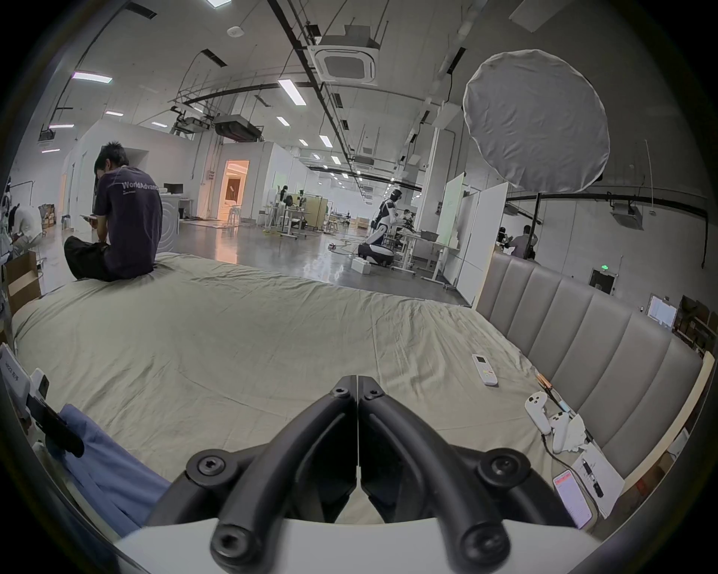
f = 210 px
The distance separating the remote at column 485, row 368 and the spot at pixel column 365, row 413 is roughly 62.8 cm.
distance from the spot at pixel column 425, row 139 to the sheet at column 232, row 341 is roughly 758.7 cm
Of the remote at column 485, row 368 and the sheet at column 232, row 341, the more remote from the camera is the remote.
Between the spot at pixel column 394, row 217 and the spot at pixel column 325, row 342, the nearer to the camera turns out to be the spot at pixel column 325, row 342.
